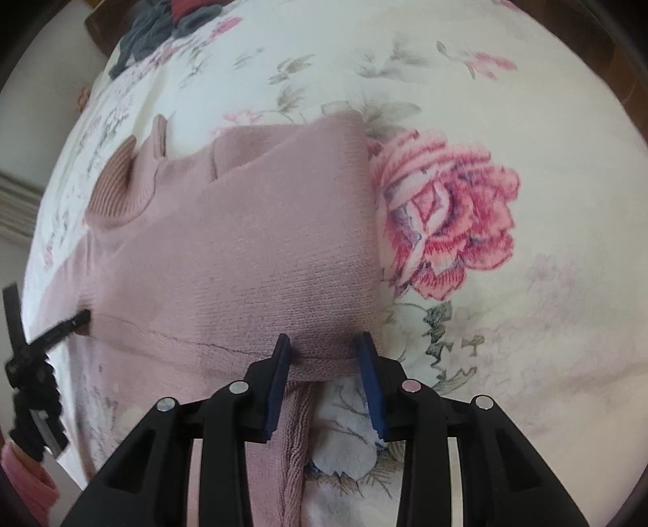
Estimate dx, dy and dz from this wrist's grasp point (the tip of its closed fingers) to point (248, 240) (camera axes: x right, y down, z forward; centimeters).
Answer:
(-4.8, -5.8, 1.7)

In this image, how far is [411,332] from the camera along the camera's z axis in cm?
11.4

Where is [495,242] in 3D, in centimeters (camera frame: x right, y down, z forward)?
(8.8, -1.7, 10.6)

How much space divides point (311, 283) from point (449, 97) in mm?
168

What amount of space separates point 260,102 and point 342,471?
0.944 feet

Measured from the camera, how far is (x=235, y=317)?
0.463 ft

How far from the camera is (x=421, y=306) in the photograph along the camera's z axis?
0.379 feet

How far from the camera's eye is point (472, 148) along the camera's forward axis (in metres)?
0.117

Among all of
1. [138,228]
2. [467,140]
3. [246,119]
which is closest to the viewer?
[467,140]

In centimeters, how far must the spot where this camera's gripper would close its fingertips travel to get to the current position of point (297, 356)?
1.8

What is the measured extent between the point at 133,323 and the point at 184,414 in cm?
17.9

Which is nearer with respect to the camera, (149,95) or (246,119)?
(246,119)

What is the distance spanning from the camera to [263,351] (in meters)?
0.130

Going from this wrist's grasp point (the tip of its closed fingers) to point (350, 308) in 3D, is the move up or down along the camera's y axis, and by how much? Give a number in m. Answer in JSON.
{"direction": "up", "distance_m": 0.021}

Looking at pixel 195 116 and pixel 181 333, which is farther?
pixel 195 116

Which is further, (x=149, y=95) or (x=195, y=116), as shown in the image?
(x=149, y=95)

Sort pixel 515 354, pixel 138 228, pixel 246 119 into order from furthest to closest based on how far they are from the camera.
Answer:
1. pixel 138 228
2. pixel 246 119
3. pixel 515 354

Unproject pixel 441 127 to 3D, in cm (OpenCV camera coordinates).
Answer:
(7.5, -9.6, 12.6)

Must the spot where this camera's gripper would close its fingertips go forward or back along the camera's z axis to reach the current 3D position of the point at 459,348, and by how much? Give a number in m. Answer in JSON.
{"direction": "back", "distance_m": 0.025}

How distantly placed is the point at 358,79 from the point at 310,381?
220 millimetres

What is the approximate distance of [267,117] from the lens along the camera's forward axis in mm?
176

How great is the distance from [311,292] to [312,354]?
3.1 cm

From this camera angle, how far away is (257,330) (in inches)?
5.27

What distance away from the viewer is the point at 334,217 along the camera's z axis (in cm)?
12.4

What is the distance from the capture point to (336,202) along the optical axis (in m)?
0.125

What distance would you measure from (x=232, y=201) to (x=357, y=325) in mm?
116

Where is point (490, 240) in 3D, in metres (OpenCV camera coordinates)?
(0.086, -0.018, 0.107)
